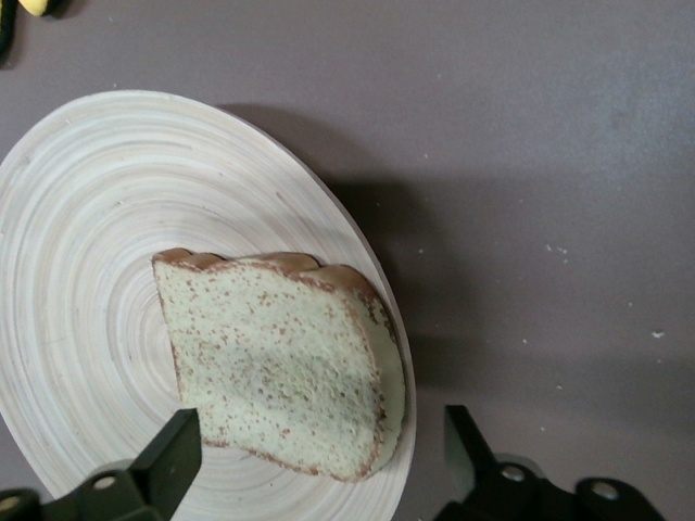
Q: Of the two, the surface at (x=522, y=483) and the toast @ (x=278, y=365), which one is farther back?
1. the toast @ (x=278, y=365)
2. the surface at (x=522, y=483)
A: 1. the toast @ (x=278, y=365)
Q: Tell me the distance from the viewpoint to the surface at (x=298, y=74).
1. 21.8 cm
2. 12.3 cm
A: 1. 21.8 cm
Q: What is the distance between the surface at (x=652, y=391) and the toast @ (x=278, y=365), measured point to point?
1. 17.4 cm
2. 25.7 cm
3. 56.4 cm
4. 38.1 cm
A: 1. 17.4 cm
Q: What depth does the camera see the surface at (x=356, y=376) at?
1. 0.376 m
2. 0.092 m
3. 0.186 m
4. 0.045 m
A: 3. 0.186 m
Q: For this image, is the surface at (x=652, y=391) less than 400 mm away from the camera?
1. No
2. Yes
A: 2. Yes
